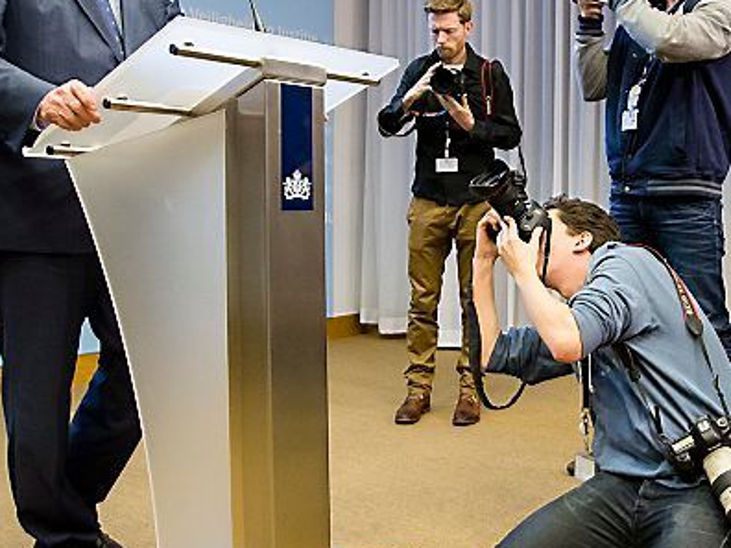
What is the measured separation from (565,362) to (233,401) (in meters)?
0.69

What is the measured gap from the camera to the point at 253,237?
150 centimetres

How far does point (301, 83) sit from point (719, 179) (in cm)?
144

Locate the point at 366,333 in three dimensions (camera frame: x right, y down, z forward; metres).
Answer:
(0.02, 0.35, 5.89)

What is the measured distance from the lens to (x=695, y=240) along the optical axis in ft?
8.10

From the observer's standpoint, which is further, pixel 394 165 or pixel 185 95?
pixel 394 165

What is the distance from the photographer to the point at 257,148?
1.50 meters

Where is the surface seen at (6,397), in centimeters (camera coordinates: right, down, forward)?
(-68, 23, 195)

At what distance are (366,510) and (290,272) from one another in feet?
4.15

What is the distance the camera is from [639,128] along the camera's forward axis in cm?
257

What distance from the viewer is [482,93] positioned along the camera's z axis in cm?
384

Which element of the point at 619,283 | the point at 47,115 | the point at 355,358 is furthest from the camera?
the point at 355,358

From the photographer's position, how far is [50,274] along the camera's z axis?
1893mm

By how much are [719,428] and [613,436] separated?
0.80 ft

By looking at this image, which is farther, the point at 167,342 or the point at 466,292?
the point at 466,292

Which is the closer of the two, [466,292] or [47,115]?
[47,115]

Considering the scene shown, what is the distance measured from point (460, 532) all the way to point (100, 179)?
134 cm

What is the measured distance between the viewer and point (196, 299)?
1.54 metres

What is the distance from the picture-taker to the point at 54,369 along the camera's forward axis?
6.26ft

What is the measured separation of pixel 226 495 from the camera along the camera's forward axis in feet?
5.12

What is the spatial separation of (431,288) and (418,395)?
0.44m

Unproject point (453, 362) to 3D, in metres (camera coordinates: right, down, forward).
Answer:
(0.48, 0.47, 5.12)

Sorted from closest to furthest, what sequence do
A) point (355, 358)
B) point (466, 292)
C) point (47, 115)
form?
1. point (47, 115)
2. point (466, 292)
3. point (355, 358)
